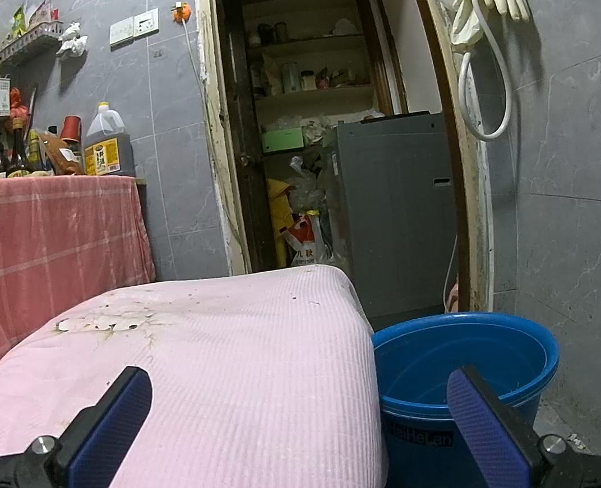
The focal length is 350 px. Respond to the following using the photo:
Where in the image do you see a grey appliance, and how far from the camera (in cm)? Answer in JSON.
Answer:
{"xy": [391, 208], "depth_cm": 128.5}

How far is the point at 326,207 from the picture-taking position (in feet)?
6.27

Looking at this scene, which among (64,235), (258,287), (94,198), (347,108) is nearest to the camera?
(258,287)

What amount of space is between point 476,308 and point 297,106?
5.537 feet

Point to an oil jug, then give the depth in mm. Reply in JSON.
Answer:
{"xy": [108, 147], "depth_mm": 814}

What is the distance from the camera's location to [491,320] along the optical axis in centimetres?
45.4

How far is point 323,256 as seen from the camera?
6.165ft

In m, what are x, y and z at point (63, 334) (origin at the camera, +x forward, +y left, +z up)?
(0.356, 0.306, -0.110)

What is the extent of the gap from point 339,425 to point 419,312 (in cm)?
125.6

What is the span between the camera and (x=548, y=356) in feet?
1.00

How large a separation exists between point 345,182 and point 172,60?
74.2 centimetres

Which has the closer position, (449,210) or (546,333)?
(546,333)

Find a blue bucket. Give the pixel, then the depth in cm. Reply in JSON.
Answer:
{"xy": [428, 468], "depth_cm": 29.5}

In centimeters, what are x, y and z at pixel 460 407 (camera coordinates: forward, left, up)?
(9.8, -5.4, -5.4)

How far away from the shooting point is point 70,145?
2.766 feet

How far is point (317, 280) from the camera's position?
1.502 feet

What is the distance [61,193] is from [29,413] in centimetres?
46.8

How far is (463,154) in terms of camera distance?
92.0 cm

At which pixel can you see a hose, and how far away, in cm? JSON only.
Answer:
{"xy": [486, 29], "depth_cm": 67.5}

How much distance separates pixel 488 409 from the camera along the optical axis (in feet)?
0.26

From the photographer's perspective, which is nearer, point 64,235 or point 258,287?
point 258,287
